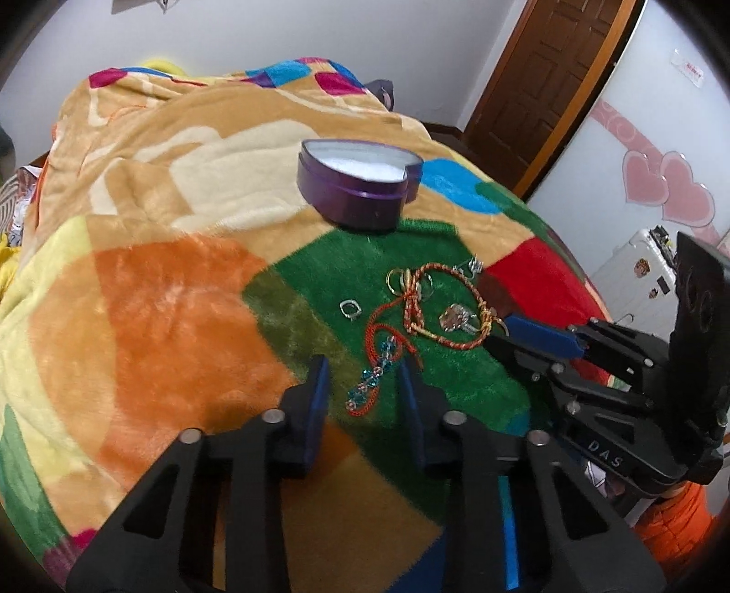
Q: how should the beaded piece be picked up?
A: gently, with a light pinch
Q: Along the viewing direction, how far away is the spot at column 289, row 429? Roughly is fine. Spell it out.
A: three inches
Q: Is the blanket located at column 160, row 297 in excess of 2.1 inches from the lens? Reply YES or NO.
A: YES
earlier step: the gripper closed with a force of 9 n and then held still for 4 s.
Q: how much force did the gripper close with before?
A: it closed with a force of 9 n.
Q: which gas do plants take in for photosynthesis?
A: carbon dioxide
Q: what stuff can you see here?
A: there's a blanket, an open purple container, rings, a braided bracelet, a beaded red cord, two black grippers and a door.
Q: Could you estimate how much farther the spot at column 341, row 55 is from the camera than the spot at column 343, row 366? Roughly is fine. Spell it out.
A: thirty-seven inches
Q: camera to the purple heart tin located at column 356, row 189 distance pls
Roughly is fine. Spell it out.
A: six inches
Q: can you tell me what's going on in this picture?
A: a black gripper is reaching over a colorful patterned blanket with some jewelry lying on it. there's an open purple container behind the jewelry, and another black gripper is coming in from the right. in the background there's a brown door and a white surface with pink hearts on it.
